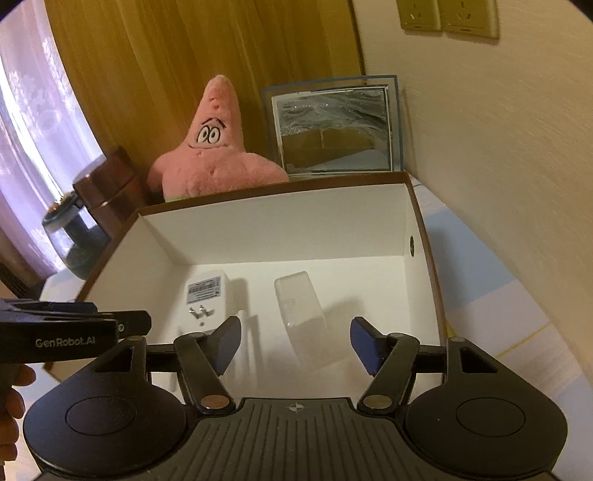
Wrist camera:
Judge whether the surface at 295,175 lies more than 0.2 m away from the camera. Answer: yep
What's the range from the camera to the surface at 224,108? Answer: Relative to the camera, the surface at 224,108 sits at a depth of 0.362 m.
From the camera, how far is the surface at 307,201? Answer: The surface at 307,201 sits 0.280 m from the camera.
